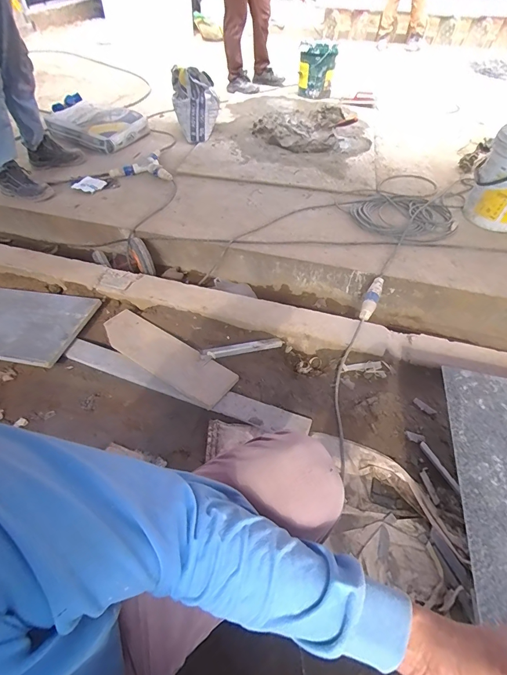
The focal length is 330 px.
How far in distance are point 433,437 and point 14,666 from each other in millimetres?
953

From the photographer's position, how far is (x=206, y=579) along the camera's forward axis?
0.30 meters

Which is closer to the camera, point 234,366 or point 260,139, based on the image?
point 234,366

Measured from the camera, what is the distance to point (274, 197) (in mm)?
1708

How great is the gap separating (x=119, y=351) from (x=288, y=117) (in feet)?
6.71

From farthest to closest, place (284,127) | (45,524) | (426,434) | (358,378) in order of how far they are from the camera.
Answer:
(284,127) → (358,378) → (426,434) → (45,524)

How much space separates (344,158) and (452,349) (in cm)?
144.3

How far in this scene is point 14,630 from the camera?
158 millimetres

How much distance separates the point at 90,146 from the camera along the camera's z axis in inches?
81.63

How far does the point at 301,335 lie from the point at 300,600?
0.85m

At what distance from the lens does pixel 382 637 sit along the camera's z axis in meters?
0.28

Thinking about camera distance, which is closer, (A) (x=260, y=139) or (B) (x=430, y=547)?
(B) (x=430, y=547)

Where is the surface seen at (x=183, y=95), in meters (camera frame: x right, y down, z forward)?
(-0.432, -1.484, 2.026)

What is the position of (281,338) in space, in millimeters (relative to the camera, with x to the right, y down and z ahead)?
(95, 2, 1134)

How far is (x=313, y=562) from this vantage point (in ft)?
1.02

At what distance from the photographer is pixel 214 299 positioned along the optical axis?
3.897 ft

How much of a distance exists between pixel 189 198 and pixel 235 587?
5.778 ft

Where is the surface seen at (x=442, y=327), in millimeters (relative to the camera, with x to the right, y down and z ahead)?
(809, -45, 1435)

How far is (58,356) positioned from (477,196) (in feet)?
5.98

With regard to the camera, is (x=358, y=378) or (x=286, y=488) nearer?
(x=286, y=488)

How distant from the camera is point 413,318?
145.1 centimetres

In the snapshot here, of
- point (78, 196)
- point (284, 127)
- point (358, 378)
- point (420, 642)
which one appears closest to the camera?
point (420, 642)

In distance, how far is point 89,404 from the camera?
38.20 inches
